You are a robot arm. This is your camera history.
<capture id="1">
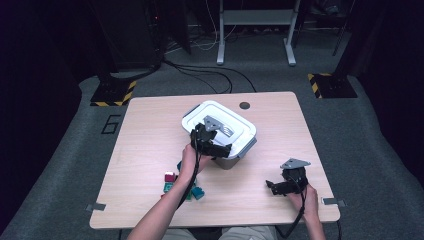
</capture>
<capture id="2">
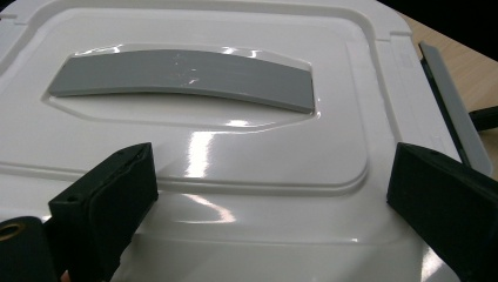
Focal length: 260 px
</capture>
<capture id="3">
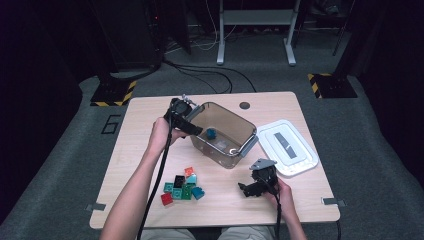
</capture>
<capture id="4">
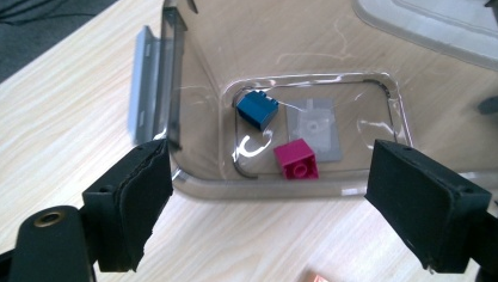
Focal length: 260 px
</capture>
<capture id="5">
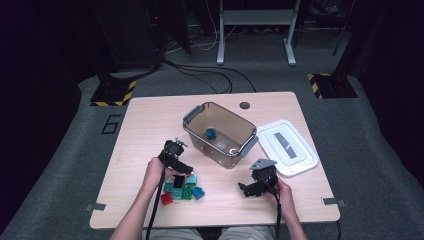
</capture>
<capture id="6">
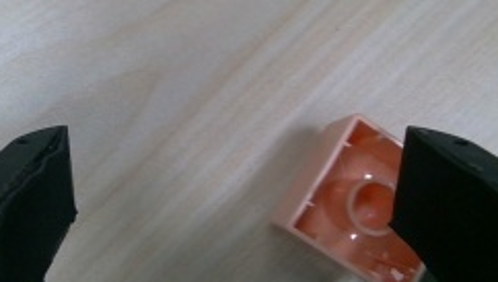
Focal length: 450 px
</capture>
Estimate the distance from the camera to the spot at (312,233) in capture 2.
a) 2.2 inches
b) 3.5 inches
b) 3.5 inches
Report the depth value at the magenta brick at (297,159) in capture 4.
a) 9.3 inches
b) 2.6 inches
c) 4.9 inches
a) 9.3 inches
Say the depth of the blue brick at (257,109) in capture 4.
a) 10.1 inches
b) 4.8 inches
a) 10.1 inches
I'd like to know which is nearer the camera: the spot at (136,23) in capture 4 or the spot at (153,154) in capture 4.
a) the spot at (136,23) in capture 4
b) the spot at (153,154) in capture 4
b) the spot at (153,154) in capture 4
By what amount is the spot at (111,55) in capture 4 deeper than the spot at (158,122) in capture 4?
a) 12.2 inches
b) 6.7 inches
b) 6.7 inches
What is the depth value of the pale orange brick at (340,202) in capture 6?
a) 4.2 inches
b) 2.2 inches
a) 4.2 inches
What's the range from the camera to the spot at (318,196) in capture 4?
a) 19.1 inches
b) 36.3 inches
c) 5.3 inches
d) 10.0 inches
c) 5.3 inches
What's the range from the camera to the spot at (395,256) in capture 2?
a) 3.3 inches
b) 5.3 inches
a) 3.3 inches
